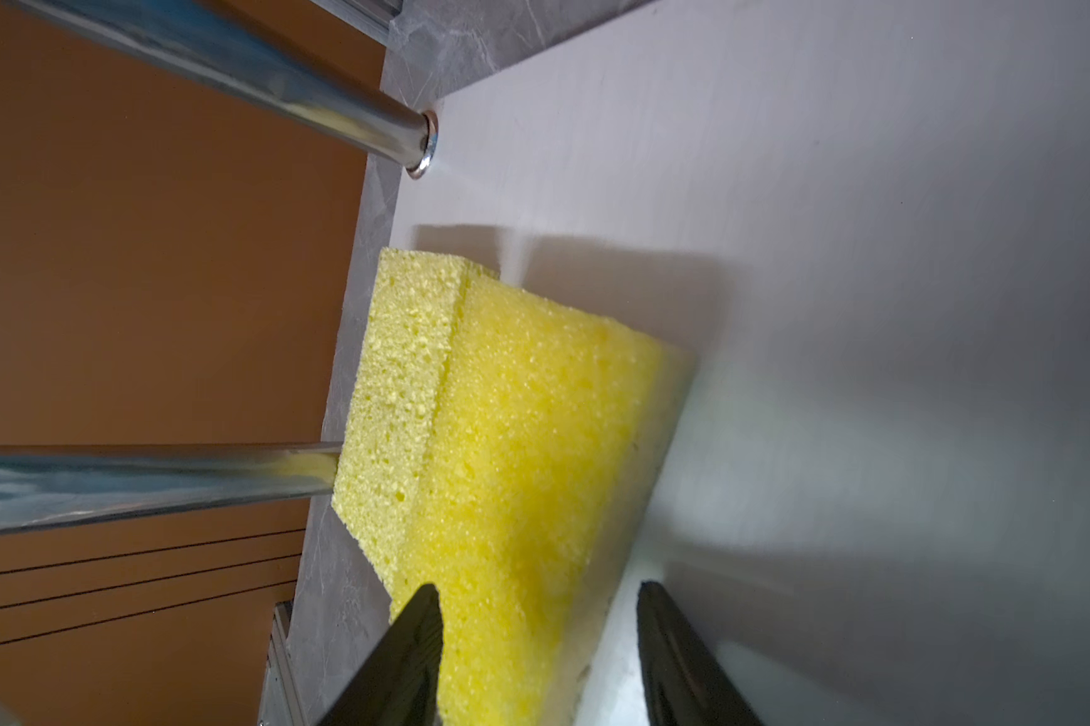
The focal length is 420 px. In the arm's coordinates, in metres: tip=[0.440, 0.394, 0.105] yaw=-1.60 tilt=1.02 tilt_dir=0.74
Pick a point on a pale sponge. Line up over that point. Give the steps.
Pale sponge: pixel (529, 452)
Spot straight below the gripper: (545, 601)
Offset right in the image ≈ -0.005 m
Offset up in the image ≈ 0.031 m
Image right, in the arm's axes = (cos(yaw), sin(yaw)) = (cos(-1.60), sin(-1.60)) = (-0.029, -1.000)
Image up, in the arm's axes = (-sin(yaw), cos(yaw)) = (1.000, -0.029)
Move = offset right × image right + offset up × image up = -0.005 × (-0.029, -1.000) + 0.031 × (1.000, -0.029) = (0.031, 0.004) m
New position = tip + move = (0.440, 0.394) + (0.031, 0.004) = (0.471, 0.398) m
Length of the move = √(0.031² + 0.004²) = 0.031 m
Lined up to begin with (within 0.02 m)? 0.031 ≥ 0.02, so no
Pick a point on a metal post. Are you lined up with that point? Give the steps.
Metal post: pixel (170, 32)
Spot straight below the gripper: (545, 601)
Offset right in the image ≈ -0.101 m
Offset up in the image ≈ 0.165 m
Image right, in the arm's axes = (cos(yaw), sin(yaw)) = (cos(-1.60), sin(-1.60)) = (-0.029, -1.000)
Image up, in the arm's axes = (-sin(yaw), cos(yaw)) = (1.000, -0.029)
Move = offset right × image right + offset up × image up = -0.101 × (-0.029, -1.000) + 0.165 × (1.000, -0.029) = (0.168, 0.096) m
New position = tip + move = (0.440, 0.394) + (0.168, 0.096) = (0.608, 0.490) m
Length of the move = √(0.168² + 0.096²) = 0.193 m
Lined up (within 0.02 m)? 0.193 ≥ 0.02, so no
